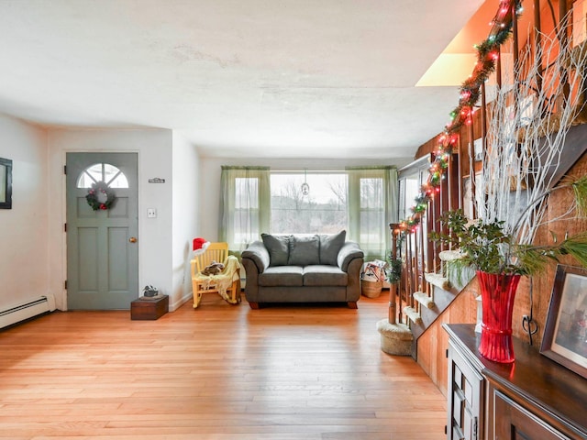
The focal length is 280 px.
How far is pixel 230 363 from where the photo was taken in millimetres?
2383

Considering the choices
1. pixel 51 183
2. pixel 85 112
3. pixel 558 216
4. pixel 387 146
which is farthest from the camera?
pixel 387 146

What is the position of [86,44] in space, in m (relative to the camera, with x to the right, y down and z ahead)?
(-1.35, -1.15, 1.85)

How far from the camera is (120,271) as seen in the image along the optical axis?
143 inches

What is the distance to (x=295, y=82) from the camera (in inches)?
93.7

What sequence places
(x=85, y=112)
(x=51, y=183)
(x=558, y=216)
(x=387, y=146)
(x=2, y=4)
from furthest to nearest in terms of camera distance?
(x=387, y=146)
(x=51, y=183)
(x=85, y=112)
(x=2, y=4)
(x=558, y=216)

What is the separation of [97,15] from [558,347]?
2.63 meters

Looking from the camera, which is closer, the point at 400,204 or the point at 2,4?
the point at 2,4

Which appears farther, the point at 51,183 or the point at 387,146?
the point at 387,146

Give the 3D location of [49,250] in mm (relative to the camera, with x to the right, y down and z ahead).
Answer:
(-3121, 394, 3635)

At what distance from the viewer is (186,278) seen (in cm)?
411

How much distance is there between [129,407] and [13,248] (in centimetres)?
263

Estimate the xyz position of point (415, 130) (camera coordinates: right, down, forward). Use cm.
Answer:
(162, -118, 376)

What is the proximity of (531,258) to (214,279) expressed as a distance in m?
3.43

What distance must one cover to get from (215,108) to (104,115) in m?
1.31

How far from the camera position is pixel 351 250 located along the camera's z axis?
3.95 meters

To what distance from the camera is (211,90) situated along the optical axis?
2.52 metres

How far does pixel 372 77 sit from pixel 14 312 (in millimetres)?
4419

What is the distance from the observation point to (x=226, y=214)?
15.8 ft

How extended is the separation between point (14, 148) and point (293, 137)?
10.7 feet

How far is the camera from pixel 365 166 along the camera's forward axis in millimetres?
4891

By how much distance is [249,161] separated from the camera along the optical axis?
4926 millimetres

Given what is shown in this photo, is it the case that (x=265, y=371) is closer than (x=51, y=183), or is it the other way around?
(x=265, y=371)
